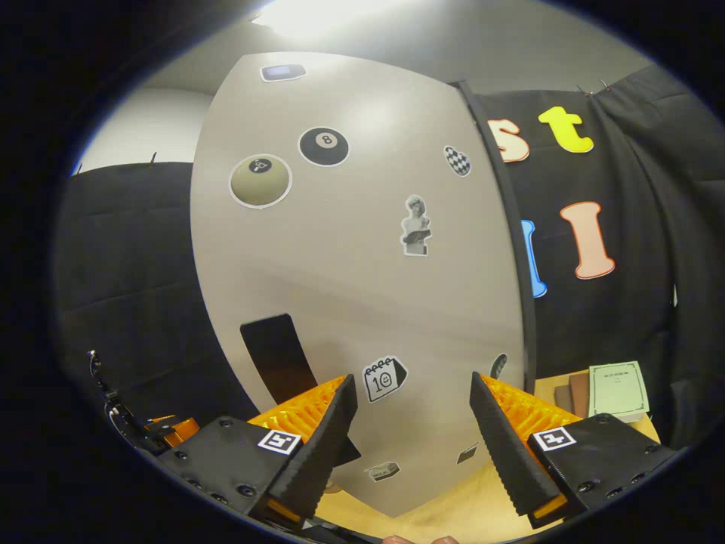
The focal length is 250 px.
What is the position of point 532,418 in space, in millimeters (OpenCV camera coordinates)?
(72, 77, 69)

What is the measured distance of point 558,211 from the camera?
604 mm

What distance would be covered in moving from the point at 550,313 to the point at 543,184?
530 mm

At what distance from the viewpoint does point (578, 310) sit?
584mm

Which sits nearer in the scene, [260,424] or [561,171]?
[260,424]

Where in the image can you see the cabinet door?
(356, 279)

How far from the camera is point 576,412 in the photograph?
0.32m

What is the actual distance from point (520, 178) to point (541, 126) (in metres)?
0.33

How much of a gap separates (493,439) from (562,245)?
83.0cm

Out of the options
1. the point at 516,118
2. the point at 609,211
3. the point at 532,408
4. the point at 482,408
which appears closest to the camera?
the point at 532,408

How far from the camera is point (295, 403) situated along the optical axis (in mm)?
109

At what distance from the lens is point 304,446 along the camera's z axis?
71 mm

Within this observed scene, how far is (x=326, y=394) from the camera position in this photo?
0.405ft

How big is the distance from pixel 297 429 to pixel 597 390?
716 millimetres

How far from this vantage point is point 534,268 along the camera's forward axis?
0.66 metres

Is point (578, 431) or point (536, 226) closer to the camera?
point (578, 431)

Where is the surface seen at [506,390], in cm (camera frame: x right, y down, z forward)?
(7.6, 7.5, 10.1)

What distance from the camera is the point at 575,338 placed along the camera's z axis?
23.20 inches
